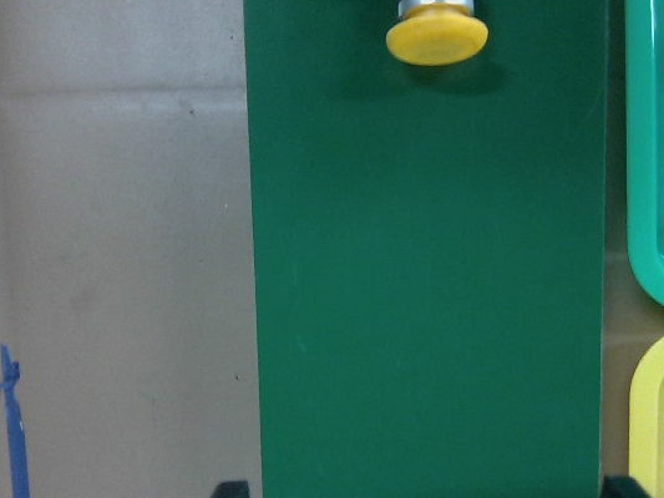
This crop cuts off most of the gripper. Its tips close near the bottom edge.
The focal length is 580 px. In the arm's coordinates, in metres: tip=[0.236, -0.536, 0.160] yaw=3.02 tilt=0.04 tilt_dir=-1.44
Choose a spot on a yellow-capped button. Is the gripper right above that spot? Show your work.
Yellow-capped button: pixel (436, 35)
Where the gripper would land: (411, 407)
Offset right in the image ≈ 0.010 m
Offset up in the image ≈ 0.147 m
Image right, in the arm's axes = (cos(yaw), sin(yaw)) = (cos(3.02), sin(3.02)) = (-0.993, 0.121)
Image up, in the arm's axes = (-sin(yaw), cos(yaw)) = (-0.121, -0.993)
Move = offset right × image right + offset up × image up = 0.010 × (-0.993, 0.121) + 0.147 × (-0.121, -0.993) = (-0.028, -0.145) m
Target = tip + move = (0.236, -0.536) + (-0.028, -0.145) = (0.208, -0.681) m
Length of the move = √((-0.028)² + (-0.145)²) = 0.148 m
Lined up (within 0.02 m)? 0.148 ≥ 0.02, so no
